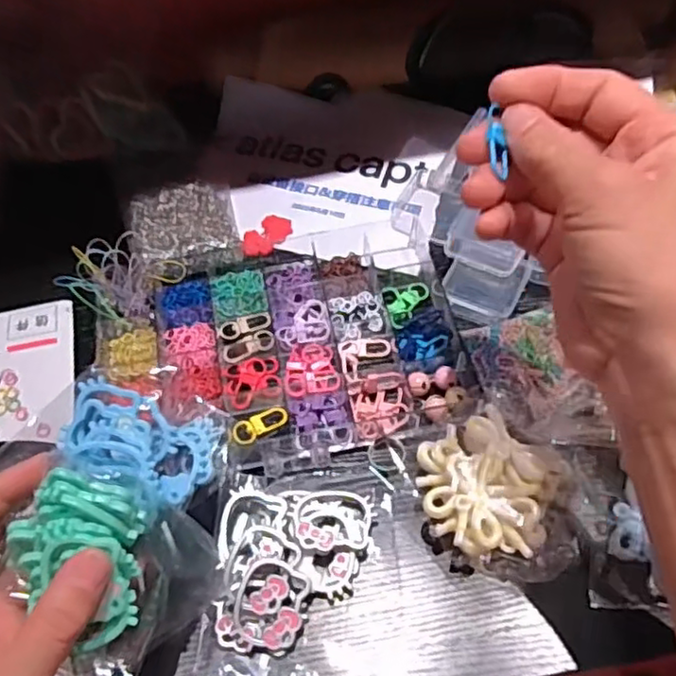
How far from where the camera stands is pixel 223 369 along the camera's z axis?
391 millimetres

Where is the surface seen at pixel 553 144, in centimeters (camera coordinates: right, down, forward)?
(8.0, -7.2, 25.4)

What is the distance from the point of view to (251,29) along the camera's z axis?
1.672 feet

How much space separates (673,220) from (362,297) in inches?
8.40

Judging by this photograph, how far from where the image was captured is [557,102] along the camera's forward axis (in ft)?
0.909

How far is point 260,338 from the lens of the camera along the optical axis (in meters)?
0.404

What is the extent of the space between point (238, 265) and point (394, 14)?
238mm

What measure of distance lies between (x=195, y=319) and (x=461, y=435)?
17.9 cm

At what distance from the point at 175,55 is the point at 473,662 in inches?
17.68

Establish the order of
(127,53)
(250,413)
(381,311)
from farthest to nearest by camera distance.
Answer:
1. (127,53)
2. (381,311)
3. (250,413)

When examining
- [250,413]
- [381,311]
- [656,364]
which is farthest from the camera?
[381,311]

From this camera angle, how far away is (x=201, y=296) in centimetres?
41.9

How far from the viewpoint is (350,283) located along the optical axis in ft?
1.395

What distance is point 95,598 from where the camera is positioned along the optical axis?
26.3 cm

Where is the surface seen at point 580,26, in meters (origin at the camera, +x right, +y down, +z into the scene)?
(0.173, -0.220, 0.490)

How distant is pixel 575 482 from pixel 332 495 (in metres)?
0.125

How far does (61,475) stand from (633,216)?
0.788ft

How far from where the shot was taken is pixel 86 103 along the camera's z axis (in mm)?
480

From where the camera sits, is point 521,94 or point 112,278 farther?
point 112,278

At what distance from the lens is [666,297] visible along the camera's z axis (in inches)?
8.91

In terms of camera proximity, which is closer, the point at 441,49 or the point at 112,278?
the point at 112,278

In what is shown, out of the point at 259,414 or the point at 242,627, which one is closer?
the point at 242,627

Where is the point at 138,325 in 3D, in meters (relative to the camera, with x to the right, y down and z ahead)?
(-0.123, -0.007, 0.410)
